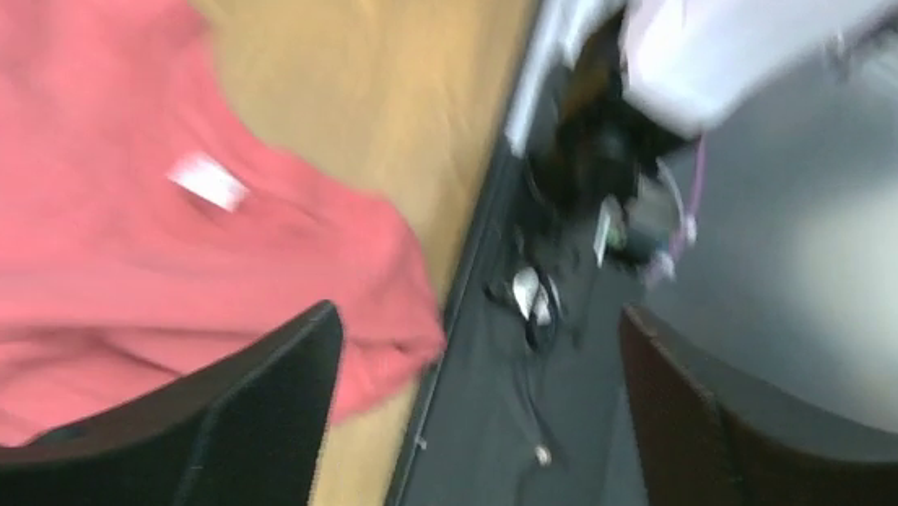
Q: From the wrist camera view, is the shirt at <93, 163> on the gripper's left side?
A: yes
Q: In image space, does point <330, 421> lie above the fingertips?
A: no
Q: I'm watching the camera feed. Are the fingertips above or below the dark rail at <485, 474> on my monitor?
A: above
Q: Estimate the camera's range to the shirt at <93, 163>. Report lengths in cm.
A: 33.9cm
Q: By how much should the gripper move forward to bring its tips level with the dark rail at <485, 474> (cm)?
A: 5.1cm
